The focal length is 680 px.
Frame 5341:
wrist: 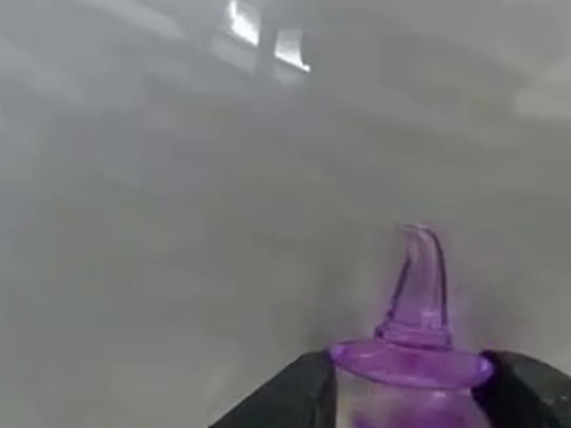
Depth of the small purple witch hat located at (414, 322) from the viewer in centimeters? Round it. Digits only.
10

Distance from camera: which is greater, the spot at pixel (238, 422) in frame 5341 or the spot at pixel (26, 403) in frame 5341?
spot at pixel (26, 403) in frame 5341

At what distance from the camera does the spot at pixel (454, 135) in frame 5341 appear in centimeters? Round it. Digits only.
9

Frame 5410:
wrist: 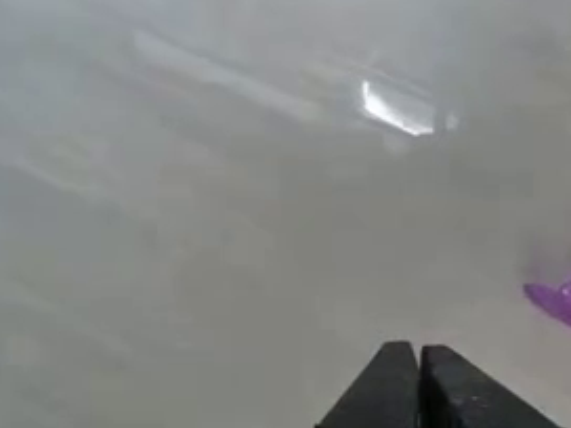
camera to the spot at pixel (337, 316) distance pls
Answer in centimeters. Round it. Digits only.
15

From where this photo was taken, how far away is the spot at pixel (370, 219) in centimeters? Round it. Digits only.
14

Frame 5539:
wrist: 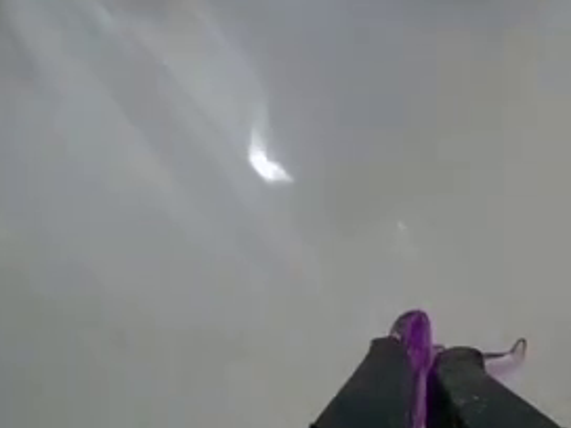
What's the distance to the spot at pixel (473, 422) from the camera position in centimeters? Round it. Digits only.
7

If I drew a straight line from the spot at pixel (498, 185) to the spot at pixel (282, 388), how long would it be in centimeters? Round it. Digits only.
12

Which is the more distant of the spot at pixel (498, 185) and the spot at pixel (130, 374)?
spot at pixel (130, 374)

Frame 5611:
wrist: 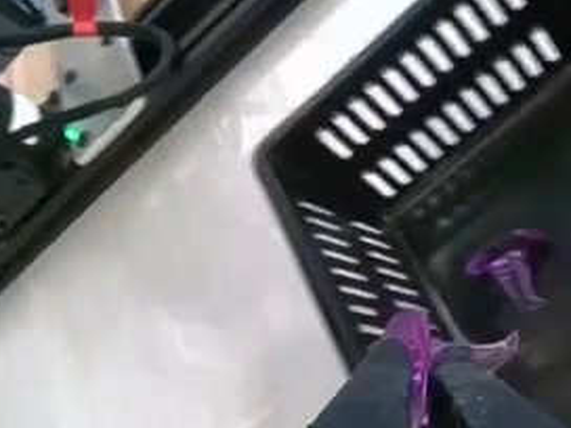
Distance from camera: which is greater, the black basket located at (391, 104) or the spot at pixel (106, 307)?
spot at pixel (106, 307)

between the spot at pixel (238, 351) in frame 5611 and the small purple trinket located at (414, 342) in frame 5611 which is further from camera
spot at pixel (238, 351) in frame 5611

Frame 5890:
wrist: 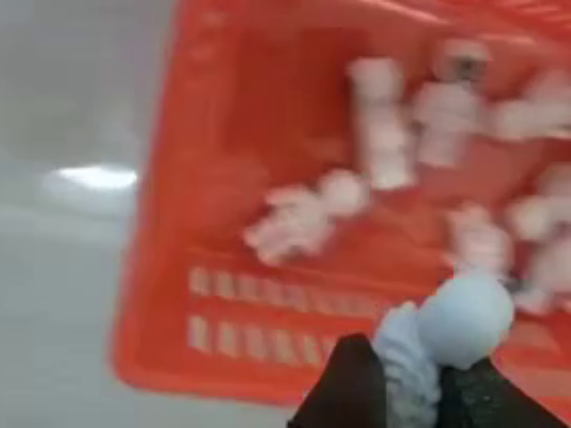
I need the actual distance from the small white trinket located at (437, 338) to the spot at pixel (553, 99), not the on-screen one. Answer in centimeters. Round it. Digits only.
12

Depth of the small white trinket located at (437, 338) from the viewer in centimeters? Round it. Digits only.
10

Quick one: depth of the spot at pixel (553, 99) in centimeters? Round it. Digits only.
19

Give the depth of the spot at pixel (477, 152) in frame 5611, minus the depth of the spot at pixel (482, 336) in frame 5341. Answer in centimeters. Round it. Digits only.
13

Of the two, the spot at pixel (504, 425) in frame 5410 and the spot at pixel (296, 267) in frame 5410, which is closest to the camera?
spot at pixel (504, 425) in frame 5410

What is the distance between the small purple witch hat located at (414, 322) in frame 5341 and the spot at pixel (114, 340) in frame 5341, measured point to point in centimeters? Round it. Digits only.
4

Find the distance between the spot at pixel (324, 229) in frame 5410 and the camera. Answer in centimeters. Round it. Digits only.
14

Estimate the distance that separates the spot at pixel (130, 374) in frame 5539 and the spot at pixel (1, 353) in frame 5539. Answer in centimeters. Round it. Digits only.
9

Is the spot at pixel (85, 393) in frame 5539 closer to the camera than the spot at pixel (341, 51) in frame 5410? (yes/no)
No.

